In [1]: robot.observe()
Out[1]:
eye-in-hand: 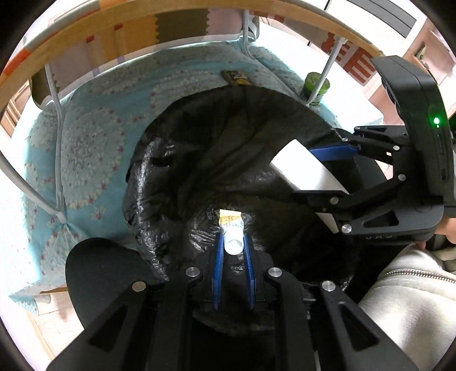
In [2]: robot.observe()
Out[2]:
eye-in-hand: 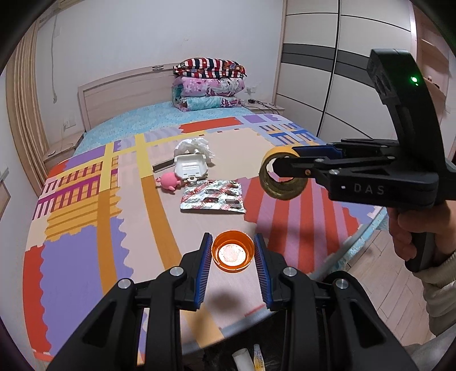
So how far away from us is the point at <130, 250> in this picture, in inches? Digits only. 7.4
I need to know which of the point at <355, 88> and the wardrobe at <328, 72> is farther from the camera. wardrobe at <328, 72>
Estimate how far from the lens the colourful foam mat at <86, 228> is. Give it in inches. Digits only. 7.7
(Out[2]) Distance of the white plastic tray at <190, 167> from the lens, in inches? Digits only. 11.6
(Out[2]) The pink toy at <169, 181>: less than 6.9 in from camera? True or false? False.
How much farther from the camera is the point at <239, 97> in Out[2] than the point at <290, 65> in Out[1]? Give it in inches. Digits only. 58.5
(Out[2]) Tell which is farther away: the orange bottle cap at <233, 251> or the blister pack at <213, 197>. blister pack
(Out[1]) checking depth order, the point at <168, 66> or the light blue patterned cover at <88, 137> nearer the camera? light blue patterned cover at <88, 137>
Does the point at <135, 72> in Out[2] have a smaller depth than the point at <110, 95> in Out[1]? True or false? False.
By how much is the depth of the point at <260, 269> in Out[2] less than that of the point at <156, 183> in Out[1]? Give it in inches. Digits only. 1.3
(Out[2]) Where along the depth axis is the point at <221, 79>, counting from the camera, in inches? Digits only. 53.0
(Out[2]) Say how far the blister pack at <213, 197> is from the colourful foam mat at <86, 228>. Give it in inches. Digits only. 8.4
